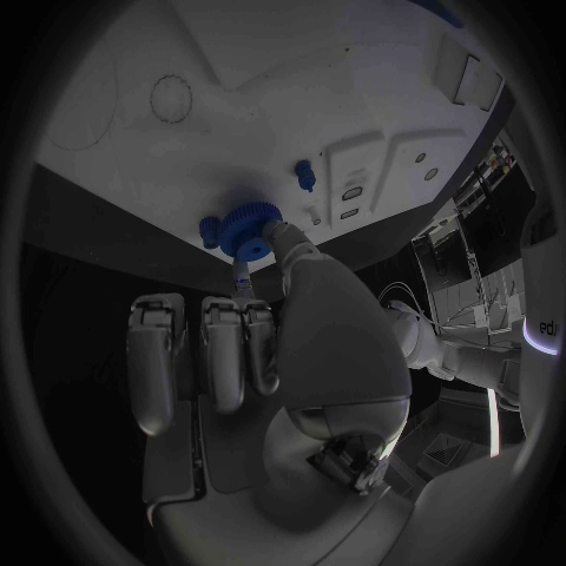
Is the surface at 381,197 nearer to the camera than the surface at 155,196, or the other way round?
Options: the surface at 155,196 | the surface at 381,197
=> the surface at 155,196
Roughly how much farther back than the surface at 230,192 is the surface at 308,211?
Options: 3 centimeters | 6 centimeters
=> 6 centimeters
Tell me how far into the scene the surface at 159,191 sits, measured from the camera.
Options: 17 centimeters | 5 centimeters | 9 centimeters | 3 centimeters
=> 9 centimeters
Find the distance between the surface at 381,197 and the surface at 155,196.
Options: 24 centimeters | 104 centimeters | 50 centimeters | 11 centimeters
=> 24 centimeters
Checking: how far is the surface at 363,199 from the surface at 159,191?
Options: 21 centimeters | 82 centimeters | 41 centimeters
=> 21 centimeters
Is the distance from the camera to the surface at 376,282 smaller than the distance from the camera to the surface at 363,199?
Options: Yes | No
=> No
